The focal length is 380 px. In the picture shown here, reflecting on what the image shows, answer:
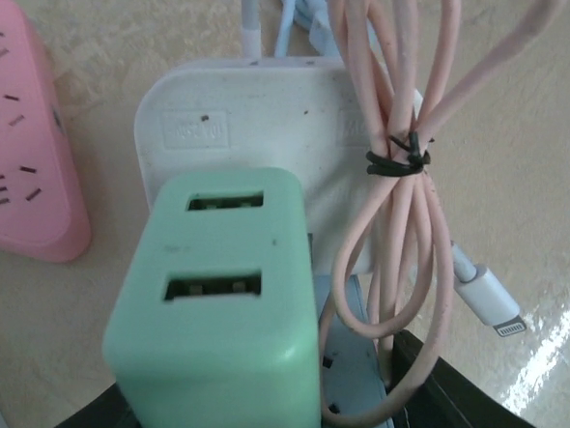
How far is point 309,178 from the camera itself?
89 mm

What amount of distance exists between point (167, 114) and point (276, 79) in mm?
25

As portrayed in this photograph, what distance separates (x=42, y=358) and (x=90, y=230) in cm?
6.8

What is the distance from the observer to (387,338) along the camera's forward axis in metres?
0.081

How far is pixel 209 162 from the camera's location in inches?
3.38

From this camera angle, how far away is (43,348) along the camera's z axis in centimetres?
18.9

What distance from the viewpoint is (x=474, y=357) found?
0.631 feet

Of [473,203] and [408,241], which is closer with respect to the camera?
[408,241]

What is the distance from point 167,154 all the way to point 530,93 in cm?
24.5

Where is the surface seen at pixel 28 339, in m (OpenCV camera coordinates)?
(-0.130, 0.064, 0.190)

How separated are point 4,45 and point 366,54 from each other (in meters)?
0.217

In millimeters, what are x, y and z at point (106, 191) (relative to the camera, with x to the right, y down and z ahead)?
(-100, -12, 212)

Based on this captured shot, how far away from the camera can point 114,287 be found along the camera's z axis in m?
0.198

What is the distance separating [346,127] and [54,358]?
0.190 metres

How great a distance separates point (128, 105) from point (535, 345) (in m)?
0.265

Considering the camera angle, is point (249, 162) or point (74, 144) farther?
point (74, 144)

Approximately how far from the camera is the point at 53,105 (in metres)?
0.208

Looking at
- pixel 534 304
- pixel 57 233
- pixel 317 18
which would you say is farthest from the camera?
pixel 317 18

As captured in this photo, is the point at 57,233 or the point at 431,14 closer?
the point at 57,233

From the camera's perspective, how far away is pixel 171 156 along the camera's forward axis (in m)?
0.086

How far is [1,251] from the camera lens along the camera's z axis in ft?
0.661

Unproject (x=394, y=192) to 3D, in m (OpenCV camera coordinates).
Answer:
(0.022, -0.004, 0.077)

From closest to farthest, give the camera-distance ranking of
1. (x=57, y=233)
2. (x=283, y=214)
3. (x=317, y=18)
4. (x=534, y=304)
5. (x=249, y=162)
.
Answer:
(x=283, y=214) → (x=249, y=162) → (x=57, y=233) → (x=534, y=304) → (x=317, y=18)
